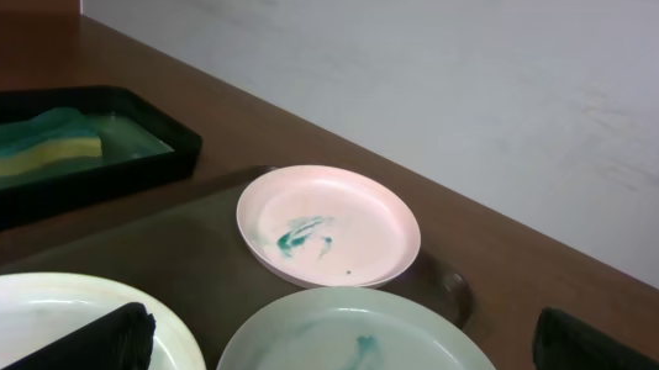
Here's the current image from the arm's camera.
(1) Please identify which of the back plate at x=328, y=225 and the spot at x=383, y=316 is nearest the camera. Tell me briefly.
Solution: That would be the spot at x=383, y=316.
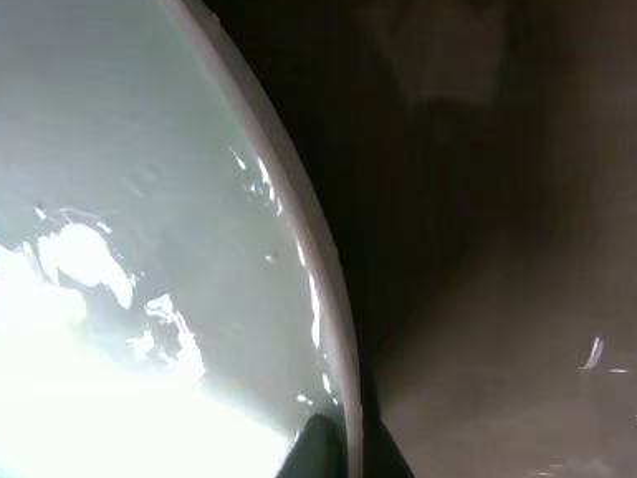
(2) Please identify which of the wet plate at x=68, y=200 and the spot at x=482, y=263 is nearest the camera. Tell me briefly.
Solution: That would be the spot at x=482, y=263.
